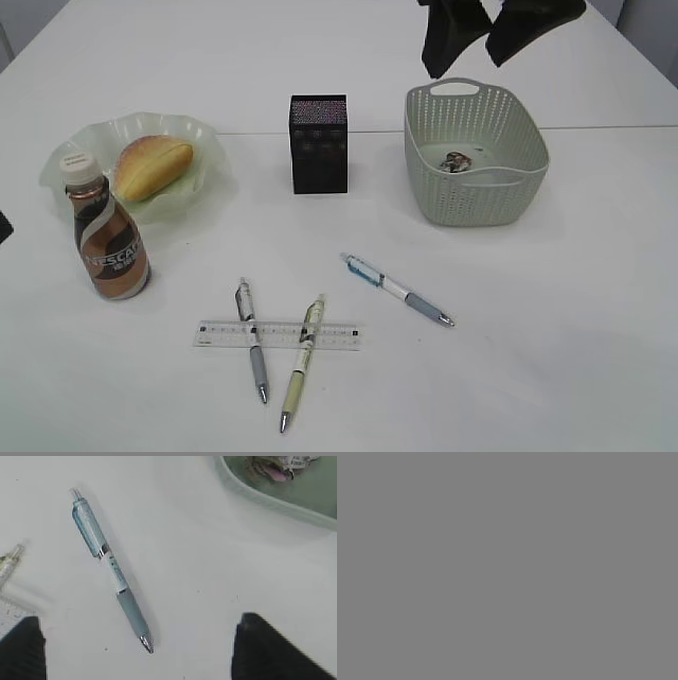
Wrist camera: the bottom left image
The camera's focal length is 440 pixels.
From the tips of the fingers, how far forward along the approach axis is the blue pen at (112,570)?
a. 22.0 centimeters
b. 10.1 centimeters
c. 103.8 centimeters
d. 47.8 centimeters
a
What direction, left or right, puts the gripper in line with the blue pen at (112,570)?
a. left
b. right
a
